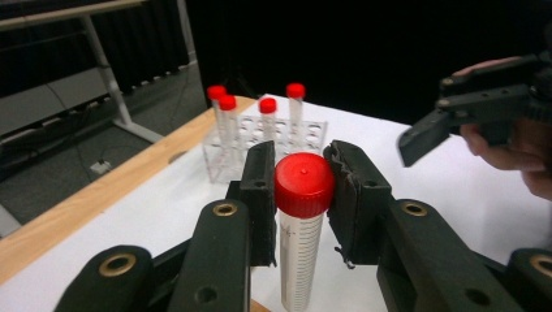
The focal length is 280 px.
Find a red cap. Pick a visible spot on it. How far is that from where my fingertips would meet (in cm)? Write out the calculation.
Where the fingertips would meet: at (300, 175), depth ≈ 11.4 cm
Red cap: at (303, 176), depth ≈ 8.5 cm
Forward = object depth − fingertip depth = 8.5 − 11.4 = -2.9 cm
Right of the fingertips ≈ -0.1 cm
Down from the fingertips ≈ -0.2 cm
Distance = √(forward² + right² + down²) = √((-2.9)² + (-0.1)² + (-0.2)²) = 2.9 cm
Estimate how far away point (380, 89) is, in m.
1.017
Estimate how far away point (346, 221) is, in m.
0.079
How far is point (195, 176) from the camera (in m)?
0.419
